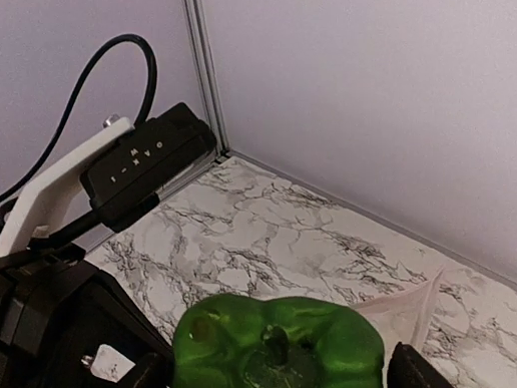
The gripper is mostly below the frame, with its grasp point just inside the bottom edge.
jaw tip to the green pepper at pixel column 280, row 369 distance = 1.2 cm
